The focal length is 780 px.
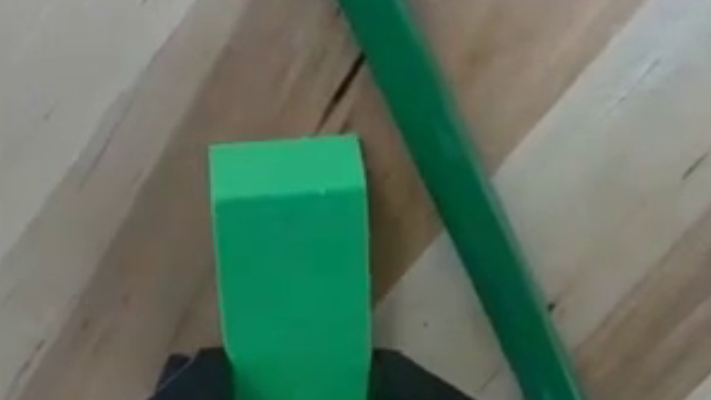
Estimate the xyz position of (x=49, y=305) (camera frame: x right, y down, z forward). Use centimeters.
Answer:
(-4.1, 1.4, 9.8)

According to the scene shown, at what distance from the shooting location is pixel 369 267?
0.336 ft

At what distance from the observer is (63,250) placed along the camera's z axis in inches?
3.82

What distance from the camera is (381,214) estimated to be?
0.101 meters

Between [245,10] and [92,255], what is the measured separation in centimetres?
3.7

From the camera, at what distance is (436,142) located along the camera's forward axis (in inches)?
3.85

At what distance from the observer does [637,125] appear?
0.338 feet

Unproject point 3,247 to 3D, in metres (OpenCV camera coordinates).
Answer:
(-0.046, 0.006, 0.096)

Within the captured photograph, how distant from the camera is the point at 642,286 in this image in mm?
108

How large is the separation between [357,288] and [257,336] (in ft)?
0.046

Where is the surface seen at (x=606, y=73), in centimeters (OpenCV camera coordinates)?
(3.0, -1.5, 10.1)

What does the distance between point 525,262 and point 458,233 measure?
0.010 meters

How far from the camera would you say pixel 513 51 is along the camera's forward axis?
9.9 centimetres

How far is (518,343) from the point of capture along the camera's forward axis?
0.104 meters

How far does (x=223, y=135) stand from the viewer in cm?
9.7

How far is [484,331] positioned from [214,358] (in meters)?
0.036

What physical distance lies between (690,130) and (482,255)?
1.17 inches

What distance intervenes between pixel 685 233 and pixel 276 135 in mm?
54
